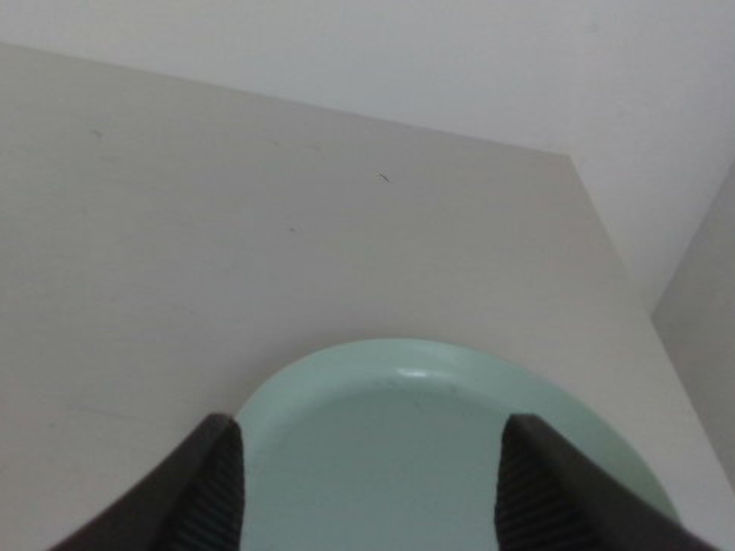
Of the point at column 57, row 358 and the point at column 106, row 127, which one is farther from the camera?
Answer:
point at column 106, row 127
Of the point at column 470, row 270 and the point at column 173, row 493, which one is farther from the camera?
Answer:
point at column 470, row 270
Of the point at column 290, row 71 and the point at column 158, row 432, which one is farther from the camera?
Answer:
point at column 290, row 71
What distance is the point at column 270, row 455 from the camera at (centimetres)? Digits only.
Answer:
28.8
